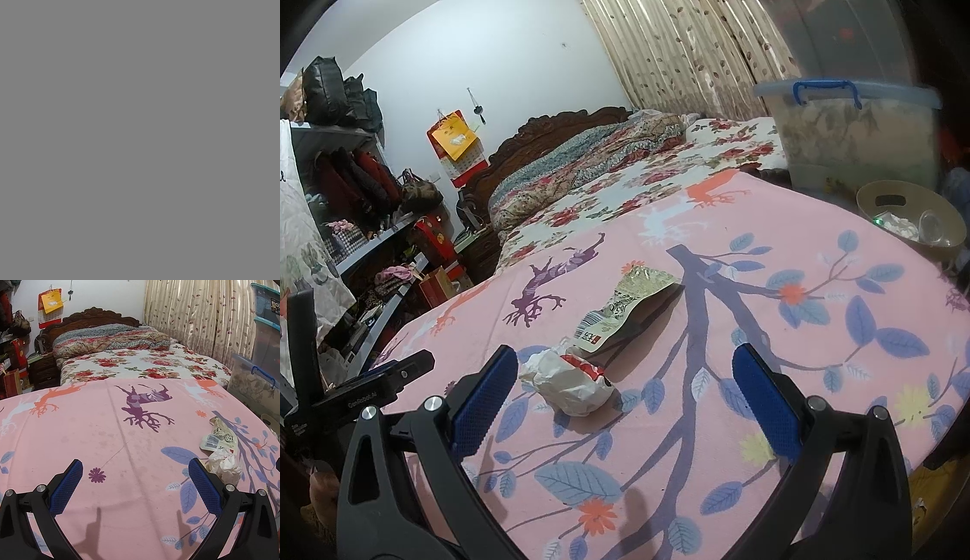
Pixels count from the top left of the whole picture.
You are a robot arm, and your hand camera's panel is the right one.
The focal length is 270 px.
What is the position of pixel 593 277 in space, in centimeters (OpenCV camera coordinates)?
(-4.3, 0.1, 37.6)

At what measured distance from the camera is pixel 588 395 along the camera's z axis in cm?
17.4

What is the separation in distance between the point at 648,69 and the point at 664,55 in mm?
292

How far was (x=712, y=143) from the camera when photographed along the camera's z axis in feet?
3.85

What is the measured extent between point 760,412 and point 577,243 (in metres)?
0.50

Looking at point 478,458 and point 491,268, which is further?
point 491,268

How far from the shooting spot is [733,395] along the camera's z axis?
16.0 cm

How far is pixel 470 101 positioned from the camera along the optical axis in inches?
68.76

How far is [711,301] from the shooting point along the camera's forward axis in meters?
0.24

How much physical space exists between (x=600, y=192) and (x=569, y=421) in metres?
1.10

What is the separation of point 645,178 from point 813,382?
41.62 inches

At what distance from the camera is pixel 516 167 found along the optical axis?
2118mm

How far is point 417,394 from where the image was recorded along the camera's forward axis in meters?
0.29

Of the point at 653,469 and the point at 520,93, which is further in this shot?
the point at 520,93

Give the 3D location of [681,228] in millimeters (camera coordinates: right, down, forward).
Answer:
(89, -75, 400)

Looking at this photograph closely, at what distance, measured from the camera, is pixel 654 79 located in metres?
1.68

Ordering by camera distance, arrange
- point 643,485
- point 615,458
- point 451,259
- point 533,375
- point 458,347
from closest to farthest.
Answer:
point 643,485
point 615,458
point 533,375
point 458,347
point 451,259
